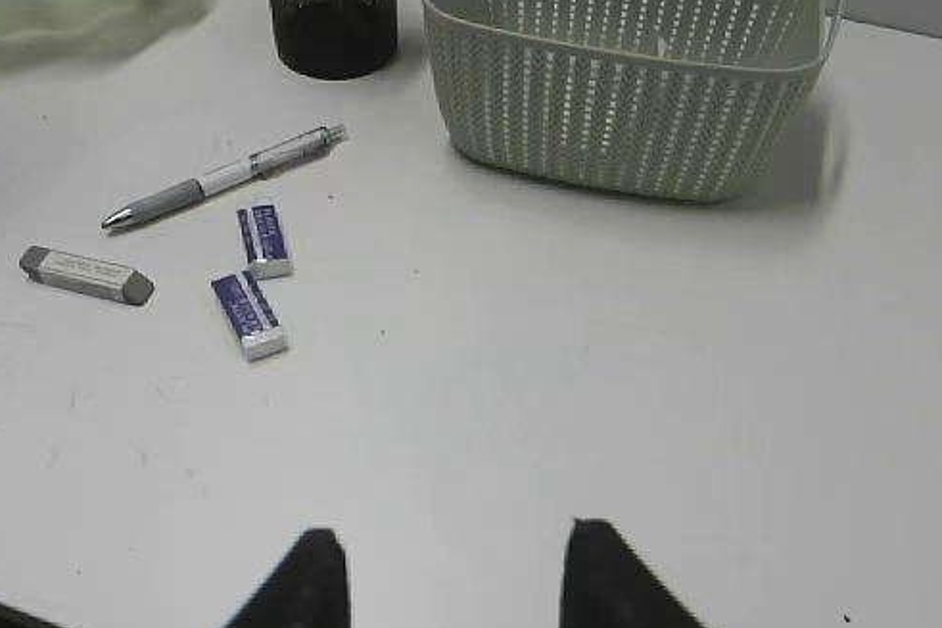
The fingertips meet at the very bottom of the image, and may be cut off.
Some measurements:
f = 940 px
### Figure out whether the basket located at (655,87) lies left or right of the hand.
right

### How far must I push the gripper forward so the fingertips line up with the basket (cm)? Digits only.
37

